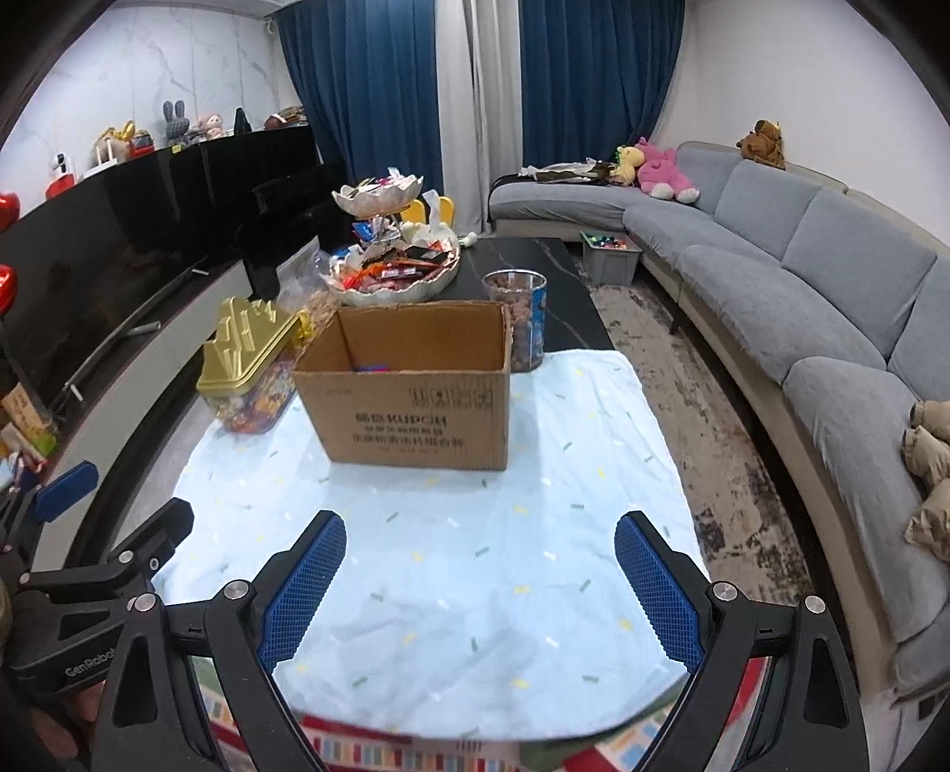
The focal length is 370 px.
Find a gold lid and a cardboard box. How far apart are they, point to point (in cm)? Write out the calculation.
Gold lid: at (252, 333), depth ≈ 48.0 cm
Cardboard box: at (437, 408), depth ≈ 37.1 cm
Offset in the image plane ≈ 33.1 cm
Depth offset = 48.0 - 37.1 = 10.9 cm
Distance = √(offset in the image plane² + depth offset²) = √(33.1² + 10.9²) = 34.8 cm
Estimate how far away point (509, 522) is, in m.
0.385
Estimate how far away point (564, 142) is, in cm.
210.9
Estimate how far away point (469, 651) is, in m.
0.282
